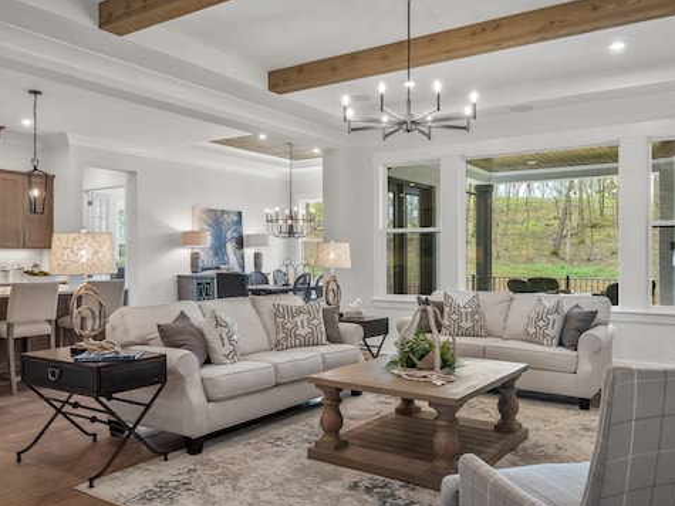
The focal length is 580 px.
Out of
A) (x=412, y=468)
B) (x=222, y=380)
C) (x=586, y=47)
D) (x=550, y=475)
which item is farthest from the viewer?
(x=586, y=47)

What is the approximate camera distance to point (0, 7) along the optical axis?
374 centimetres

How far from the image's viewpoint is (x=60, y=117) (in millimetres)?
7196

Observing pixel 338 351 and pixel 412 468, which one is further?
pixel 338 351

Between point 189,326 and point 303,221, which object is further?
point 303,221

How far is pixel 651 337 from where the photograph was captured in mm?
5685

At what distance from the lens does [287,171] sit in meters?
11.2

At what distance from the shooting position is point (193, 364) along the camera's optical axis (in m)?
3.69

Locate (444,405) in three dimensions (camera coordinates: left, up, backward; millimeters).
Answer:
(-578, -827, -3129)

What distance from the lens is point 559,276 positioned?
9466 mm

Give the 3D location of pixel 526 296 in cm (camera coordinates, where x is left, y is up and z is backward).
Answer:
(-180, -41, -548)

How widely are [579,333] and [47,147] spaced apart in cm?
735

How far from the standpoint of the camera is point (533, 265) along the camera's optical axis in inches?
376

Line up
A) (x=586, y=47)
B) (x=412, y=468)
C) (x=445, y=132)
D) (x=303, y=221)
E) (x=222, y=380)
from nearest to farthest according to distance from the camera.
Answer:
(x=412, y=468) < (x=222, y=380) < (x=586, y=47) < (x=445, y=132) < (x=303, y=221)

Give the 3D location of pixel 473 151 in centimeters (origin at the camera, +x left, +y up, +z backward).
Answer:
(-160, 119, -677)

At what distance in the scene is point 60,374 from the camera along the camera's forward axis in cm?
339

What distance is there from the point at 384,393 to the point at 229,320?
145cm

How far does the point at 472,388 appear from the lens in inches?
129

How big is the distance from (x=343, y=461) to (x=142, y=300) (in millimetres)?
6300

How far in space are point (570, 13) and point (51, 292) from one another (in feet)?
16.7

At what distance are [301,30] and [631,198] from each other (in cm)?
366

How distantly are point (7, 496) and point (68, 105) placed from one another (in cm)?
483

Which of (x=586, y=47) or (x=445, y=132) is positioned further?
(x=445, y=132)
